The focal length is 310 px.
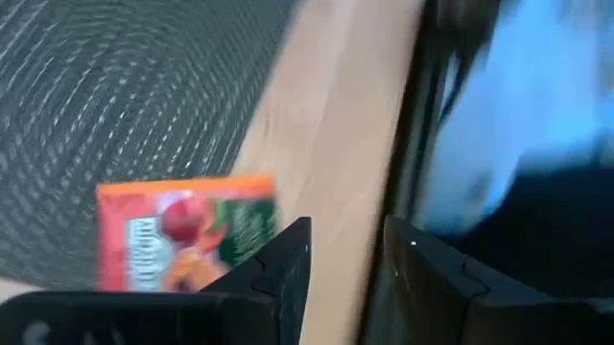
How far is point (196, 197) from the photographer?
0.15 metres

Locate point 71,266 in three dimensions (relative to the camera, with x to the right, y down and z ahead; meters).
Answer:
(-0.095, 0.036, 0.123)

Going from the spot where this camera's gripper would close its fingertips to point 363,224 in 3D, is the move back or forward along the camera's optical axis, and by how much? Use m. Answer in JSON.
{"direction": "forward", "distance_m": 0.072}

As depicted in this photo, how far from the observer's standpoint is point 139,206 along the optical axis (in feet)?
0.45

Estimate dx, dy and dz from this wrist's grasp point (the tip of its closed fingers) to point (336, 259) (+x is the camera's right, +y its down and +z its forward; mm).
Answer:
(4, 26, 61)

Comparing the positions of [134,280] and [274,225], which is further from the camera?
[274,225]

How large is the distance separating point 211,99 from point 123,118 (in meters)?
0.04

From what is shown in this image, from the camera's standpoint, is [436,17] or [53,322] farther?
[436,17]

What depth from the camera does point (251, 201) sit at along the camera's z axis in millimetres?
157

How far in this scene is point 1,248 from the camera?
11.6cm

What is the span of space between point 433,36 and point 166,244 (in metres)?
0.23

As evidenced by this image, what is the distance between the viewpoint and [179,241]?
139mm

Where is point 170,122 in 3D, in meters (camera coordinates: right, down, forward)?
(-0.067, -0.026, 0.149)

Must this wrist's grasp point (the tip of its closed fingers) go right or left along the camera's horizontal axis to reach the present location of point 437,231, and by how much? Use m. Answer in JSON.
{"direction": "right", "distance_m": 0.074}

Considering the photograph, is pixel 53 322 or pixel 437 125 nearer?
pixel 53 322

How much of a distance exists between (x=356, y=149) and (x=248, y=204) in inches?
2.91

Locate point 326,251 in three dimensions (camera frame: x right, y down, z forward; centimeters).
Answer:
(0.9, 4.1, 16.9)

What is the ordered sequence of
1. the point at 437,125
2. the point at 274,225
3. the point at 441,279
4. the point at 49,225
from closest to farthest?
1. the point at 441,279
2. the point at 49,225
3. the point at 274,225
4. the point at 437,125

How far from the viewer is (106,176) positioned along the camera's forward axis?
13.4 cm

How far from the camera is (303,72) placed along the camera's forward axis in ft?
0.60

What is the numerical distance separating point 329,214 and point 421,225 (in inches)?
2.59

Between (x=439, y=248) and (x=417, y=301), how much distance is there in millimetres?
14

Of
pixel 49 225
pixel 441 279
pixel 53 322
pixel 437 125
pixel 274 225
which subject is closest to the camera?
pixel 53 322

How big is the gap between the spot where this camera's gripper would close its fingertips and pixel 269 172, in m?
0.07

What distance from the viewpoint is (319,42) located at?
192 millimetres

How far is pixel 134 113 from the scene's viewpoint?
0.470 ft

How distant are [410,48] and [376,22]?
0.102 ft
